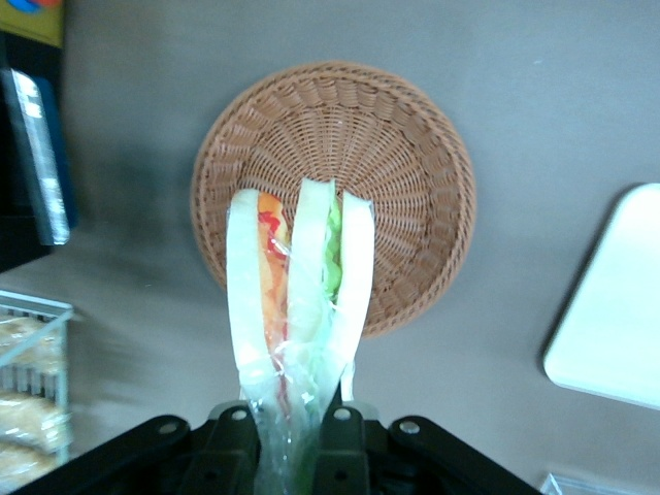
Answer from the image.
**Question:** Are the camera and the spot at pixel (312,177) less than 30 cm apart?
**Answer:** No.

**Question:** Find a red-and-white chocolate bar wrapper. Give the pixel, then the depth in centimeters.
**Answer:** No red-and-white chocolate bar wrapper in view, so I can't say.

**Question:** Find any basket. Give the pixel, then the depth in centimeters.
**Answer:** (402,143), 43.4 cm

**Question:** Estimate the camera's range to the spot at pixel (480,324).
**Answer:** Maybe 50.3 cm.

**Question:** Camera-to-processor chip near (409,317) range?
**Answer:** I can't tell, because I don't see any processor chip.

